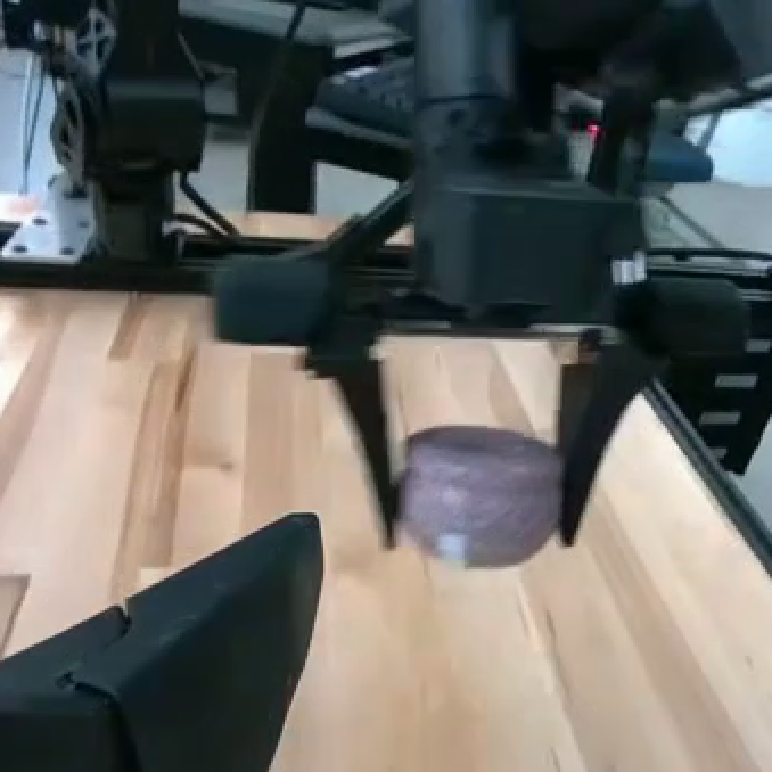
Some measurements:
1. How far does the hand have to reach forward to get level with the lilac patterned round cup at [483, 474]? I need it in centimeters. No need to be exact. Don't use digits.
fourteen centimetres
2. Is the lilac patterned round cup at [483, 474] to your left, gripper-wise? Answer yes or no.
yes
